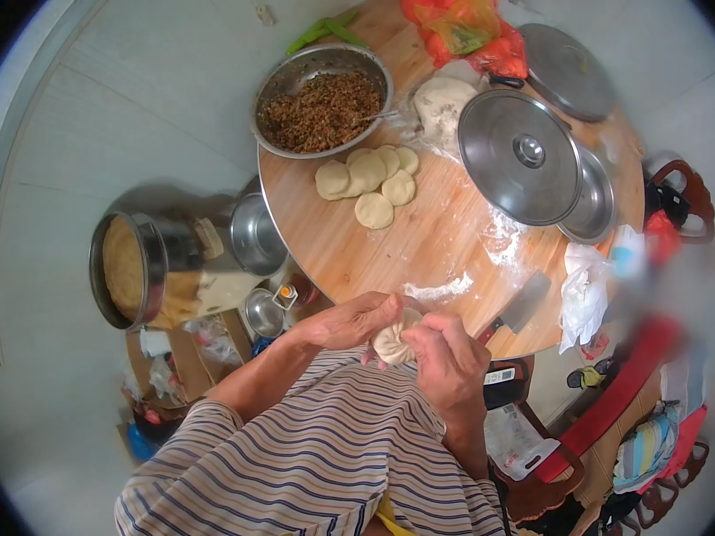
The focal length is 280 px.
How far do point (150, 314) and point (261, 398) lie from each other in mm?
617

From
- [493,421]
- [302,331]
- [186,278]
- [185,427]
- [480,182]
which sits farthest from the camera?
[493,421]

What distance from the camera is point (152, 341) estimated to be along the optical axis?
1.191 m

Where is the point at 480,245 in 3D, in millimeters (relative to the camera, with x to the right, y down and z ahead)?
(309, -58, 644)

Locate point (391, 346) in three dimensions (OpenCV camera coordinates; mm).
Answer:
(38, 89, 304)

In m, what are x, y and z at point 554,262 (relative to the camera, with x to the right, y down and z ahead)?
(0.538, -0.019, 0.613)

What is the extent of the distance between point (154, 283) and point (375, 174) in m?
0.696

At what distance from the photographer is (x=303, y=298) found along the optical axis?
1.158m

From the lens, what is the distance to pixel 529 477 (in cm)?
58.9

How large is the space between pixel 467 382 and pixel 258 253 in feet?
3.673

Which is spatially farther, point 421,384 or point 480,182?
point 480,182

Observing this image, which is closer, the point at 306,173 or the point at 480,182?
the point at 480,182

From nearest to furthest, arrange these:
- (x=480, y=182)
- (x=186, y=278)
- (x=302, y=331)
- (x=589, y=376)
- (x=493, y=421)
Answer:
(x=302, y=331)
(x=480, y=182)
(x=186, y=278)
(x=493, y=421)
(x=589, y=376)

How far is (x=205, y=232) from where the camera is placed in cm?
91.3

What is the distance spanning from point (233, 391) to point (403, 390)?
0.813 feet

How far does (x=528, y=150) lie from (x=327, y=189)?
20.61 inches

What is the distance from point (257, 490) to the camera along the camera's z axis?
16.0 centimetres

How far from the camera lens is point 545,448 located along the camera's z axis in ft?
2.068

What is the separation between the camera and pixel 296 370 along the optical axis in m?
0.338

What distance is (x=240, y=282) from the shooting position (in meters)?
1.386

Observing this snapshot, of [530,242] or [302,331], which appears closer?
[302,331]

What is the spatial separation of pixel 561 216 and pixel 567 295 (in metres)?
0.208

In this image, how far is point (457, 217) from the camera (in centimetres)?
65.4
